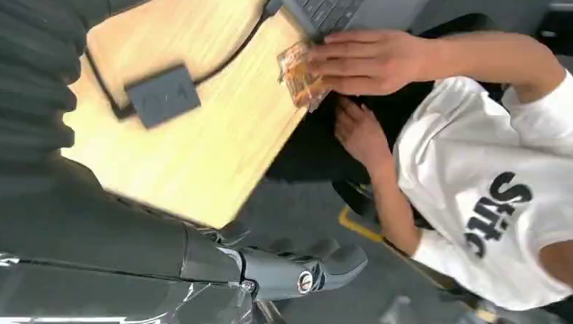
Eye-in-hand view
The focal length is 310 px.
How far does the camera sit from pixel (551, 37)? Roughly is fine.
=> 215 centimeters
From where the camera is, is pixel (512, 27) the more distant one compared to pixel (100, 168)?
=> yes
How far back is pixel (126, 189) relative to pixel (83, 88), as seen by the camera? Roughly is fine.
=> 8 centimeters
What's the depth of pixel (210, 215) in this frame? Roughly is fine.
=> 49 centimeters
What depth would a depth sensor at the camera report for pixel (132, 192)? Roughly is fine.
=> 40 centimeters
Now find how far pixel (551, 37) is from pixel (512, 27). Roughly is fine.
=> 37 centimeters
